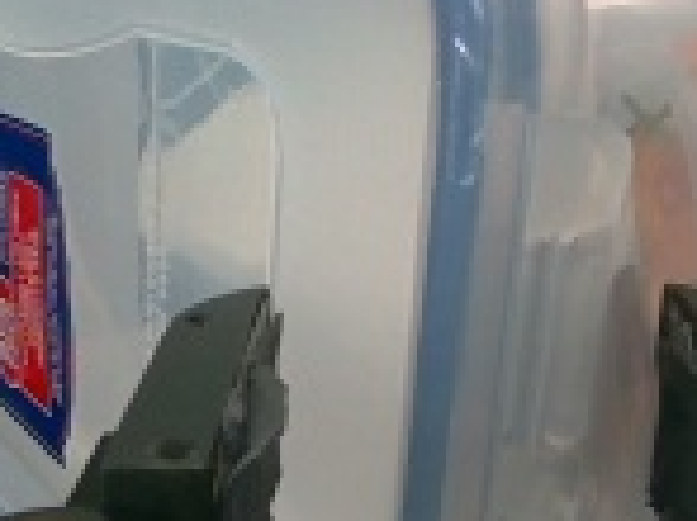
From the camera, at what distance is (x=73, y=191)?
18.3 centimetres

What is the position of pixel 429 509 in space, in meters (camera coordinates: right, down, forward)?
(0.007, 0.023, 0.093)

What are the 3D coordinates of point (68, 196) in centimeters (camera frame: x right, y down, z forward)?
(-4.9, -1.1, 18.4)

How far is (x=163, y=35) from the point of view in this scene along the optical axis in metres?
0.145

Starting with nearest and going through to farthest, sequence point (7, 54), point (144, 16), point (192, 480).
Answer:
point (192, 480) < point (144, 16) < point (7, 54)

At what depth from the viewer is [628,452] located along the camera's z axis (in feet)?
0.378

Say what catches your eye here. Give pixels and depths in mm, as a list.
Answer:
- container (372, 220): 98 mm

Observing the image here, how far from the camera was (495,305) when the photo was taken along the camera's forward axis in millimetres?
88

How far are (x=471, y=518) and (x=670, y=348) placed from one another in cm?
2.4

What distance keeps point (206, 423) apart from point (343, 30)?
0.040 metres

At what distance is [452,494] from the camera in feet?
0.303

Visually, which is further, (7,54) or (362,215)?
(7,54)

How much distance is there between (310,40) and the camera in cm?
10.3

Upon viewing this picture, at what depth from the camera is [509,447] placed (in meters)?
0.094

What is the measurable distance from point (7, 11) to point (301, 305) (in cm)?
10.8

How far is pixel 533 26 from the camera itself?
84 millimetres

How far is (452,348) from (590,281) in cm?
1.6
